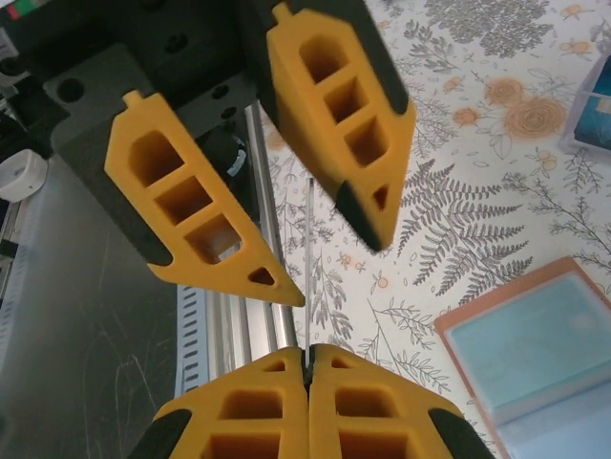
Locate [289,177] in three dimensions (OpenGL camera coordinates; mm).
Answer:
(-19, 58, -424)

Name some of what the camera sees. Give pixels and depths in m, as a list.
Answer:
- card holder (539, 349): 0.239 m

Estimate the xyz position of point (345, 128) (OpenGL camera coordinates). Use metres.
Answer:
(0.010, 0.025, -0.094)

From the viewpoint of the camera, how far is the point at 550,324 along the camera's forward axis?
0.794ft

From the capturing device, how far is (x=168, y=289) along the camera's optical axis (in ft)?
1.44

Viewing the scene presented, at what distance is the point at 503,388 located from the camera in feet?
0.79

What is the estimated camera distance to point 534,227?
281 mm

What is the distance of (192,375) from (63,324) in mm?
258

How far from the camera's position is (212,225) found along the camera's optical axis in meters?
0.09

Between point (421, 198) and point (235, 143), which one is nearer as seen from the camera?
point (421, 198)

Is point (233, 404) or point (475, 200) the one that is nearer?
point (233, 404)

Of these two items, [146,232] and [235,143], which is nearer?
[146,232]

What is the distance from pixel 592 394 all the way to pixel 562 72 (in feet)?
0.85

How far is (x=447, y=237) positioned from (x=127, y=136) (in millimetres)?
275

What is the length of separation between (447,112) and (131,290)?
41.7cm

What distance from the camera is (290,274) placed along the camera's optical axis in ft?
1.20

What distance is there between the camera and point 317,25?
0.295ft

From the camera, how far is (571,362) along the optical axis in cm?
22.8
